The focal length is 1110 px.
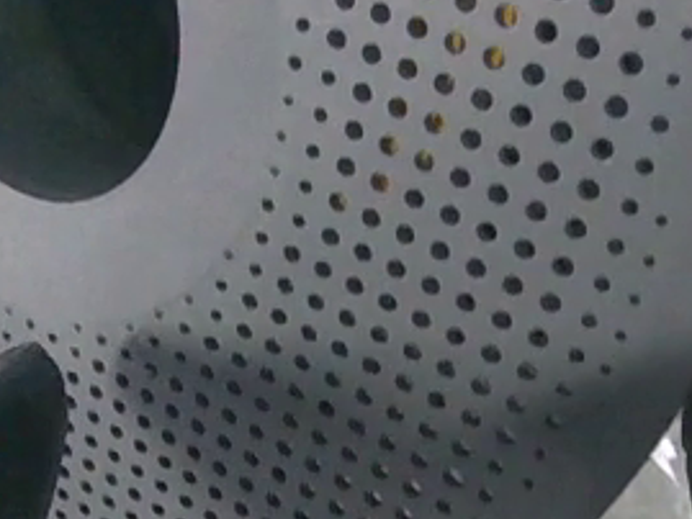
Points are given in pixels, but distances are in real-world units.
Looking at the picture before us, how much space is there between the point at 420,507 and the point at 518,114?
0.171 feet

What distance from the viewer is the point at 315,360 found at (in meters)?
0.140

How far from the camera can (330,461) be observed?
0.470 feet

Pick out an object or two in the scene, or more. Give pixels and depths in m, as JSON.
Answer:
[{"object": "grey perforated spool", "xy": [461, 1], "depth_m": 0.114}]

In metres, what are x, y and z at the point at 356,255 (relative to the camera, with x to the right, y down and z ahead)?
(0.001, 0.000, 0.131)

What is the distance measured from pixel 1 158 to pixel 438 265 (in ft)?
0.250

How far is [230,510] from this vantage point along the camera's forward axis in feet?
0.514

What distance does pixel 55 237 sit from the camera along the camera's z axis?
0.160m

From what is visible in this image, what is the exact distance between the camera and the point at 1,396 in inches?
5.08

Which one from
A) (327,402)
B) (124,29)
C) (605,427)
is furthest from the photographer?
(124,29)

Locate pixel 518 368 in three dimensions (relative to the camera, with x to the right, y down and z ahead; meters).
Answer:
(0.019, 0.012, 0.124)

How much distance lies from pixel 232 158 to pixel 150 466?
5.1 cm

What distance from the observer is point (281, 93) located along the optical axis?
13.0 cm

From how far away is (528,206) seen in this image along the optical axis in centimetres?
11.7

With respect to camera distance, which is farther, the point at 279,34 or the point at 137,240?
the point at 137,240

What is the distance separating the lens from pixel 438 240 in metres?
0.124

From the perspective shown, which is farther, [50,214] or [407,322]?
[50,214]
